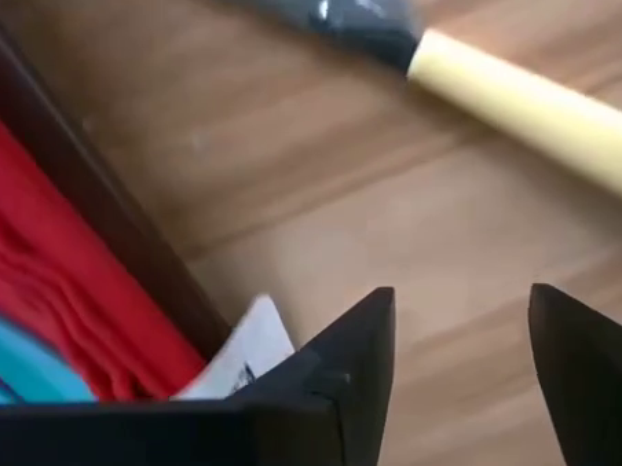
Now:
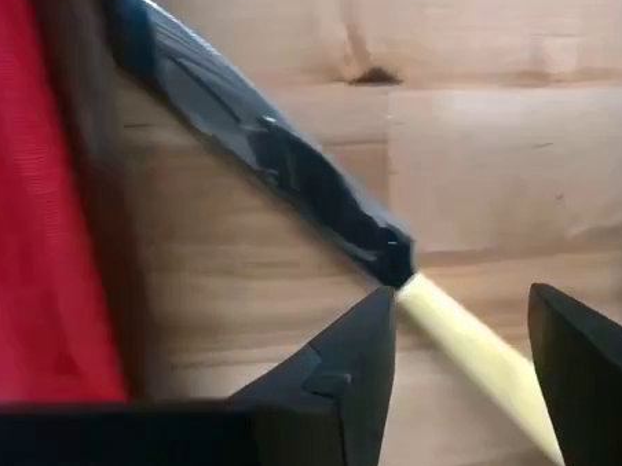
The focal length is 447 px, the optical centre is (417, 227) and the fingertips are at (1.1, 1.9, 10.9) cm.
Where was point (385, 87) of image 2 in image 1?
out of view
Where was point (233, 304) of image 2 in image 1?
[227, 156]
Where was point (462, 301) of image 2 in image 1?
[509, 56]
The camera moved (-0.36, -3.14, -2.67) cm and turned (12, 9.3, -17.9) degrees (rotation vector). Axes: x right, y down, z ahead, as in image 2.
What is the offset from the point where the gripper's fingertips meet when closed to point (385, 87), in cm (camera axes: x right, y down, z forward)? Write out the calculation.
Match in image 1: out of view, so can't triangulate
Depth: about 10.7 cm
Right of the camera = (x - centre x) * depth / focal length = (385 - 417) * 10.7 / 447 = -0.8 cm
Down from the camera = (y - centre y) * depth / focal length = (87 - 227) * 10.7 / 447 = -3.4 cm
From the fingertips = (right, down, depth) - fingertips = (-0.8, -3.4, 10.7) - (1.1, 1.9, 10.9) = (-1.9, -5.3, -0.2) cm
Would closing now pinch that exact spot? no
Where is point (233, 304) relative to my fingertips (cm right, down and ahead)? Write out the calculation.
Match in image 1: (227, 156)
Lens distortion: small
With the camera's turn undone = (227, 156) rotated by (-12, -9.3, 17.9) degrees = (161, 177)
Parallax in y = 177 - 304 = -127 px
Pixels from centre = 177 - 227 = -50 px
Depth = (focal length * move down - pixels from centre * move ahead) / parallax = (447 * (-3.14) - (-50) * (-2.67)) / (-127) = (-1403.58 - 133.5) / (-127) = -1537.08 / (-127) = 12.1 cm
Right of the camera = (x - centre x) * depth / focal length = (233 - 417) * 12.1 / 447 = -5.0 cm
Down from the camera = (y - centre y) * depth / focal length = (304 - 227) * 12.1 / 447 = 2.1 cm
From the fingertips = (right, down, depth) - fingertips = (-5.0, 2.1, 12.1) - (1.1, 1.9, 10.9) = (-6.1, 0.2, 1.2) cm
Would closing now pinch that exact spot? no
